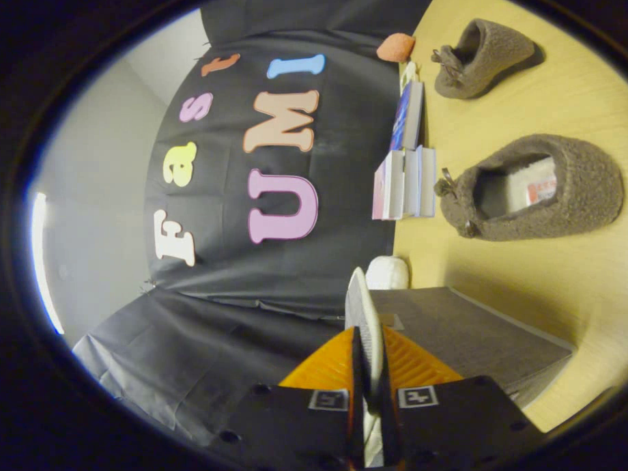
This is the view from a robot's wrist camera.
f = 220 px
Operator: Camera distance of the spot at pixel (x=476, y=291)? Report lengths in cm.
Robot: 24.4 cm
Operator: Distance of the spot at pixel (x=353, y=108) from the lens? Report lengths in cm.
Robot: 82.8 cm
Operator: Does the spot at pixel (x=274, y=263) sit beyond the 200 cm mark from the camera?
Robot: no
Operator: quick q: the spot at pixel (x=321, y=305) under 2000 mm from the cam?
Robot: yes
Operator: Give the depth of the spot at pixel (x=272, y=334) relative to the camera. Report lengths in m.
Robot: 0.796 m
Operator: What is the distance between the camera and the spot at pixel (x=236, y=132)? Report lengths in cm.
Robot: 91.2 cm
